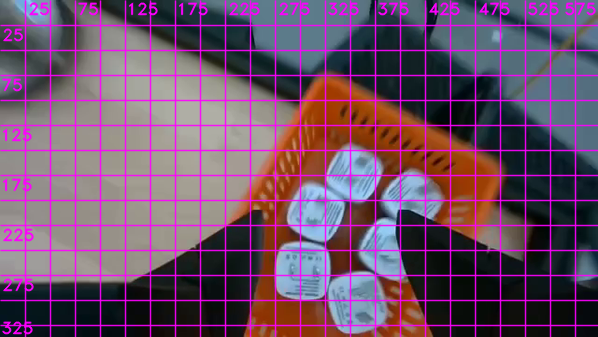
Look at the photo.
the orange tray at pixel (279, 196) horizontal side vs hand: Left.
